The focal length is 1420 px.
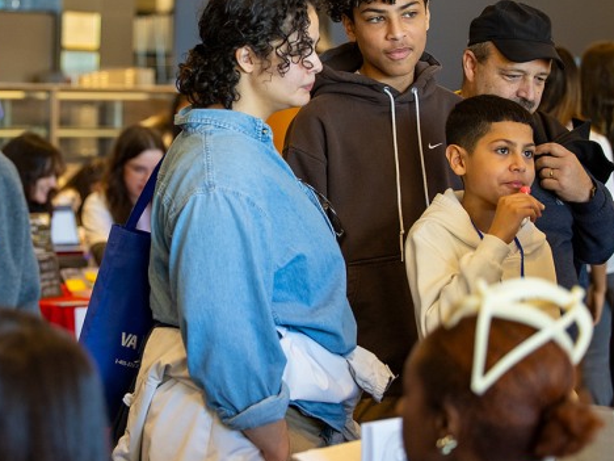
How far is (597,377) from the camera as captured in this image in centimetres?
502

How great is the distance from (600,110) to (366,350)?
9.51ft

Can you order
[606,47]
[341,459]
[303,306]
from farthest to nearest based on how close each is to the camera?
1. [606,47]
2. [303,306]
3. [341,459]

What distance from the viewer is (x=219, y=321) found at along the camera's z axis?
254 cm

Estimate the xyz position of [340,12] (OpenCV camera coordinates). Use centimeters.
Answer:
(8, -51, 333)

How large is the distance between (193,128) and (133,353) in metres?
0.48

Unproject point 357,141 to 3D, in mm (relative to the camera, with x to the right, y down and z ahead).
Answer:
(114, -203, 3233)

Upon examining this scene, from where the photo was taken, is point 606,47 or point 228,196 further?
point 606,47

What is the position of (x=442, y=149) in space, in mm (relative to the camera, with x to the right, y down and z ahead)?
(316, -191, 3349)

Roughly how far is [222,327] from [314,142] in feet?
2.55

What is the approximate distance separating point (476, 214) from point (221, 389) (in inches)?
31.0

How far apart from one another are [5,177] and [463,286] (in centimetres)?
98

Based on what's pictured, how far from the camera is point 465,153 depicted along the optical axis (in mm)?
3083

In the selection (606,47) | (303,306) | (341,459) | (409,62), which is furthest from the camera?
(606,47)

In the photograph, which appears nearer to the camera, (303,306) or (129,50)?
(303,306)

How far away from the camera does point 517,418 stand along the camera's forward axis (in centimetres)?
173

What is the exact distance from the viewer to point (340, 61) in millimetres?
3447

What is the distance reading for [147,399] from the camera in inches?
107

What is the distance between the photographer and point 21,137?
5823mm

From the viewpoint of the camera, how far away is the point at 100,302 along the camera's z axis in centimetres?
284

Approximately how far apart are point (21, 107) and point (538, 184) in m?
7.33

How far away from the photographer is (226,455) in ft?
8.58

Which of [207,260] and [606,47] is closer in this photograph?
[207,260]
